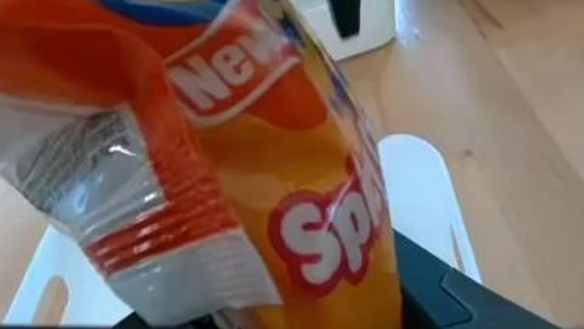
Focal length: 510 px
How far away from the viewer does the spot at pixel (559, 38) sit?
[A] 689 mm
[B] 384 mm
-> [B] 384 mm
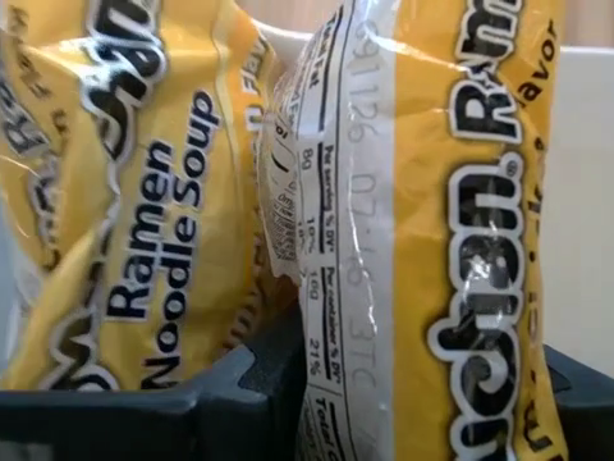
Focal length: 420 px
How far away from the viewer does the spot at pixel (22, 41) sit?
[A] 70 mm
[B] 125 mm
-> [A] 70 mm
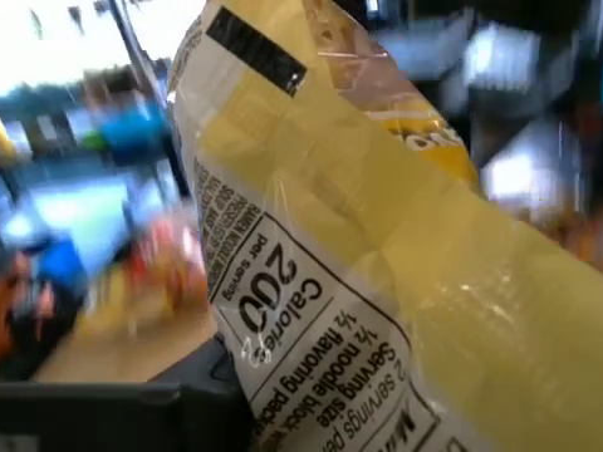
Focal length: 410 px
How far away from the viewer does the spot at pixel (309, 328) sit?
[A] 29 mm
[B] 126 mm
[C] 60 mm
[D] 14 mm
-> [C] 60 mm
